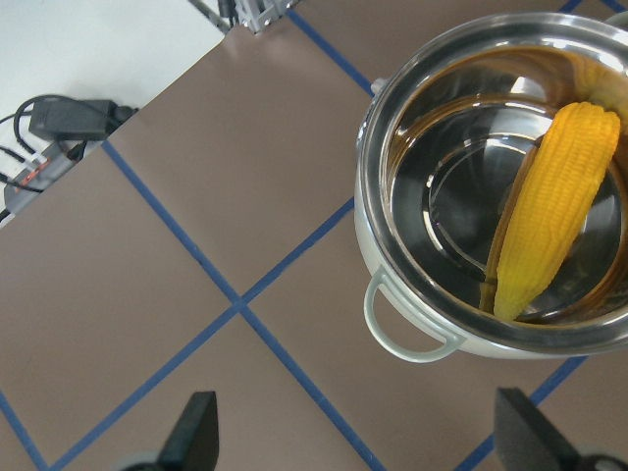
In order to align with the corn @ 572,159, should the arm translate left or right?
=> Right.
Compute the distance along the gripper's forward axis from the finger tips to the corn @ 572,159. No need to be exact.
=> Close to 18 centimetres.
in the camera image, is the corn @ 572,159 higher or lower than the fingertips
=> In the camera image, the corn @ 572,159 appears higher than the fingertips.
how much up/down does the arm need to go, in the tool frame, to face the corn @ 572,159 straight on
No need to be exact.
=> Approximately 10 centimetres up.
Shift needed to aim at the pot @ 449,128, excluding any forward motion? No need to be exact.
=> Approximately 10 centimetres to the right and 12 centimetres up.
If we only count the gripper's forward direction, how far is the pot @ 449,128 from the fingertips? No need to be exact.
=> About 23 centimetres, forward only.
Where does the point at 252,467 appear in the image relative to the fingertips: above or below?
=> The point at 252,467 appears below the fingertips in the image.
